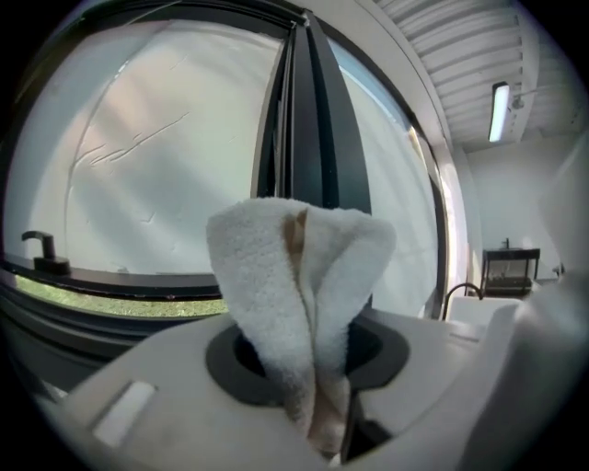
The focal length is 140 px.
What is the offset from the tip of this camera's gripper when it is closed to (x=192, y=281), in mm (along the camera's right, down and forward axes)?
(-151, 12, 45)

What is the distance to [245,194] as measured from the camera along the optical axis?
0.203 meters

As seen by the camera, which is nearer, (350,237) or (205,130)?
(350,237)

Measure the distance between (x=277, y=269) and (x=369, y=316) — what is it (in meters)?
0.062

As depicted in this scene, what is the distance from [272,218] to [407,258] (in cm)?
58.0

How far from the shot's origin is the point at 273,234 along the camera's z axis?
0.243ft

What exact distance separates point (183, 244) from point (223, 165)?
13.1 centimetres

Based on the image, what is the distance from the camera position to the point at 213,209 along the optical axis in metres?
0.182

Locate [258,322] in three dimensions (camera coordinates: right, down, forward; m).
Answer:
(-0.021, 0.047, 0.064)

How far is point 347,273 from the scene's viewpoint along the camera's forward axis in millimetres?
75

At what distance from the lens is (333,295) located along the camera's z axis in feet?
0.240

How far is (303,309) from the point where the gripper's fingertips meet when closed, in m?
0.040

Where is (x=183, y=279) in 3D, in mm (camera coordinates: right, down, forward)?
(-157, 63, 153)

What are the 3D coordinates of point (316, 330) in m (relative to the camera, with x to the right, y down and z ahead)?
(0.010, 0.057, 0.071)

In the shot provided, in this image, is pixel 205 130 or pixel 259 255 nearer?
pixel 259 255

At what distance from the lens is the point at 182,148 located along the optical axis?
0.153 meters

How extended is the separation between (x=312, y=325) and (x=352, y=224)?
2.58 inches

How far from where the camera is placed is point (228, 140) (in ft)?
0.617

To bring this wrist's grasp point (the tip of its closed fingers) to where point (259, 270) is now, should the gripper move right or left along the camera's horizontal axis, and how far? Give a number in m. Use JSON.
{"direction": "left", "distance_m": 0.028}

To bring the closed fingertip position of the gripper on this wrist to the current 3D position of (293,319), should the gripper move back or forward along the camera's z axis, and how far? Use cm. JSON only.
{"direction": "back", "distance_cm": 4.3}

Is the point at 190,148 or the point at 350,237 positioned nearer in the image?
the point at 350,237

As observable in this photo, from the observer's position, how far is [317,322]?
0.234 feet

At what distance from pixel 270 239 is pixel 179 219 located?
6.89 inches

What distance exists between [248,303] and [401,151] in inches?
35.75

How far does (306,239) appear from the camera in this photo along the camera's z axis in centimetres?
8.1
